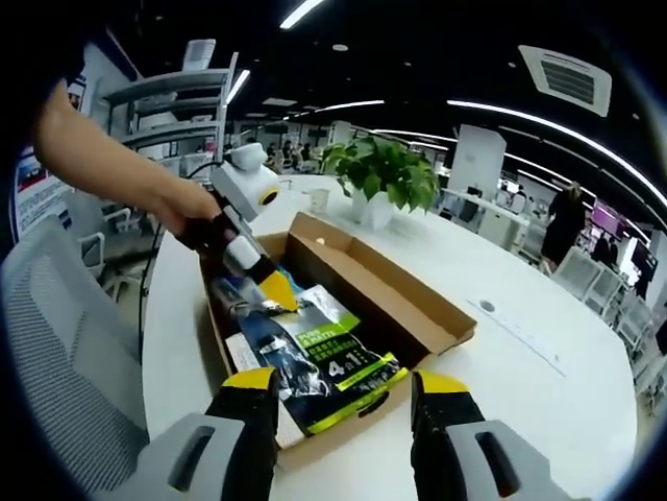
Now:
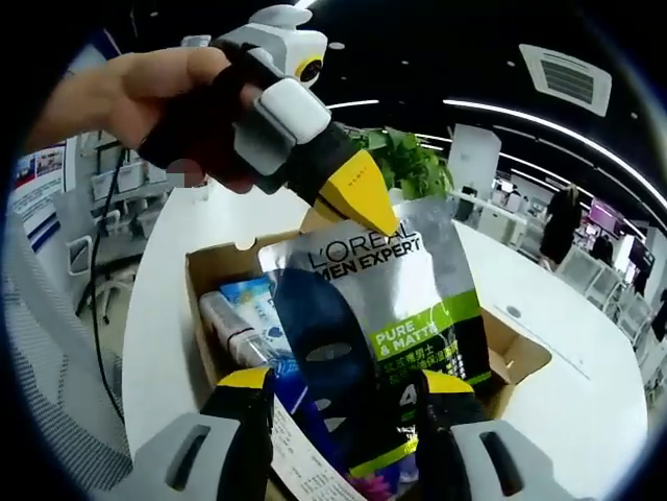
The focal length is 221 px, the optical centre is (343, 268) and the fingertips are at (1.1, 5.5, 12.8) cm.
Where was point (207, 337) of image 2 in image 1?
[214, 309]
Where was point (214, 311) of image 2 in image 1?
[220, 290]
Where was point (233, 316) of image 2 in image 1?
[234, 294]
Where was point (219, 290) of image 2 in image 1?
[224, 276]
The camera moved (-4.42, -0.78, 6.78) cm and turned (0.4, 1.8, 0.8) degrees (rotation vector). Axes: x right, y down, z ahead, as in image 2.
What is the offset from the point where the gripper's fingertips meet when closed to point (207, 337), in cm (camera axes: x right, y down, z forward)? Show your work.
Same point in image 1: (214, 309)
Lens distortion: too large to triangulate
Estimated depth ≈ 17.7 cm
Right of the camera ≈ -13.1 cm
Down from the camera ≈ 6.7 cm
Offset = (right, down, depth) − fingertips = (-13.1, 6.7, 17.7) − (1.1, 5.5, 12.8) = (-14.2, 1.2, 4.9) cm
Would closing now pinch that exact spot? no
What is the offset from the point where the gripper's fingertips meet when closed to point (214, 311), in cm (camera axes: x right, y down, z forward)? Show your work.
Same point in image 1: (220, 290)
Lens distortion: too large to triangulate
Estimated depth ≈ 18.0 cm
Right of the camera ≈ -12.2 cm
Down from the camera ≈ 4.1 cm
Offset = (right, down, depth) − fingertips = (-12.2, 4.1, 18.0) − (1.1, 5.5, 12.8) = (-13.3, -1.4, 5.2) cm
Would closing now pinch that exact spot? no
